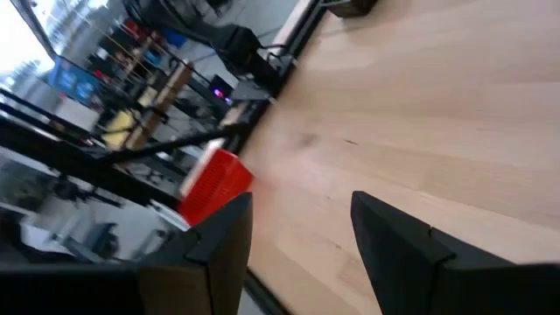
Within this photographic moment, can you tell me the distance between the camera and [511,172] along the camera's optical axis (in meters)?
0.254

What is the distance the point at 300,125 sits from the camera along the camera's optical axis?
1.727 ft

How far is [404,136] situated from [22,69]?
192.40 inches

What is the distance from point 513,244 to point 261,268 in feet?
0.979

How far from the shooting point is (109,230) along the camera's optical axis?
225.5 cm

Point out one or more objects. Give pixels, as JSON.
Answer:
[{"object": "flat red tray", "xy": [214, 184]}]

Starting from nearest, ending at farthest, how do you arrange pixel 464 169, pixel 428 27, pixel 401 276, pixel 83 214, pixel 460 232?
1. pixel 401 276
2. pixel 460 232
3. pixel 464 169
4. pixel 428 27
5. pixel 83 214

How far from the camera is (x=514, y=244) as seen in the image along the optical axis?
0.746 feet

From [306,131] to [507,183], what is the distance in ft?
0.995

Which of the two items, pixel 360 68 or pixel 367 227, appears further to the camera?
pixel 360 68

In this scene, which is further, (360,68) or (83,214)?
(83,214)

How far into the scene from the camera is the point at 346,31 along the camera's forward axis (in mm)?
585

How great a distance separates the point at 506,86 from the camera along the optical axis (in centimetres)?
29.6

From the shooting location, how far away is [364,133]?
0.405 m

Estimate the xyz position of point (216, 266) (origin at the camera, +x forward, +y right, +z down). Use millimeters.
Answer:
(63, -14, 25)

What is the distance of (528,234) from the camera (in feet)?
0.735

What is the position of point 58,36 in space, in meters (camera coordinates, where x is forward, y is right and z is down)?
(3.870, -3.035, -1.643)

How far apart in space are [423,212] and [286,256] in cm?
18.9
